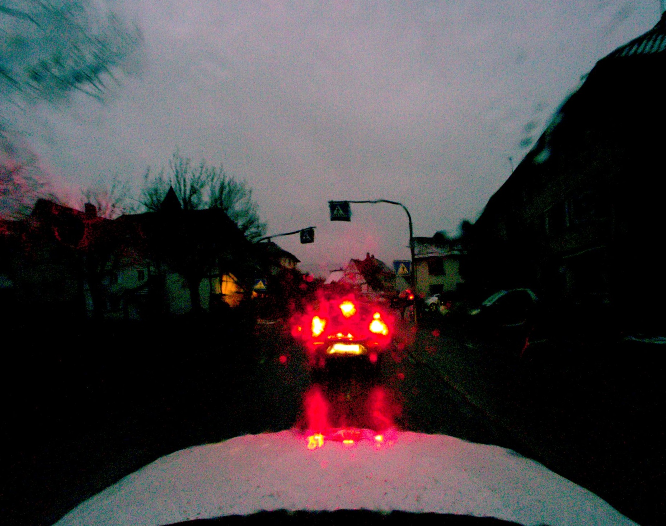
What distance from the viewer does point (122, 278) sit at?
31.1 m

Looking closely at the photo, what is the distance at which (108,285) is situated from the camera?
31.2 meters

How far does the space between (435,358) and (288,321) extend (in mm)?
16889

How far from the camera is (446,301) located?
21.1m

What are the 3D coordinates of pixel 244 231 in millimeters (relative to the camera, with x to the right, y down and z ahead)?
(-4316, -1478, 17336)

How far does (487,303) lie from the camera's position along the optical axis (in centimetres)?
1207

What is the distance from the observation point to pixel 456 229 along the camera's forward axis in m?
44.9

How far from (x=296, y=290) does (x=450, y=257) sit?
737 inches

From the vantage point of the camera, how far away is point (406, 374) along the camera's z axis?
6775 millimetres

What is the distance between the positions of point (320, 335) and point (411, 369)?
6.77ft

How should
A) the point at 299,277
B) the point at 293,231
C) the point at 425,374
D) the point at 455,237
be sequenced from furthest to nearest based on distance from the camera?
1. the point at 455,237
2. the point at 299,277
3. the point at 293,231
4. the point at 425,374

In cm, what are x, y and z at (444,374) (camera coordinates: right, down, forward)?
(216, 212, 655)

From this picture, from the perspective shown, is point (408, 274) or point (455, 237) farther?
point (455, 237)

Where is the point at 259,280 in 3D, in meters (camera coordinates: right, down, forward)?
(-5.42, 1.28, 25.97)

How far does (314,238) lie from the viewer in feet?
80.6

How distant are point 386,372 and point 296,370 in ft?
6.26

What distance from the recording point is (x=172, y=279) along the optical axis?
98.9ft

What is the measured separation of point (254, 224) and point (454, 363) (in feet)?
40.2

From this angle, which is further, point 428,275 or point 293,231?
point 428,275

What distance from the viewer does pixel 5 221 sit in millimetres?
13060

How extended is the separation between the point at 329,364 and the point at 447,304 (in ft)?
51.5

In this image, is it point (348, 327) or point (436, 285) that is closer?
point (348, 327)

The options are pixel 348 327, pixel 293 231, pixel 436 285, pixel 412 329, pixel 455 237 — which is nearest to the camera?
pixel 348 327
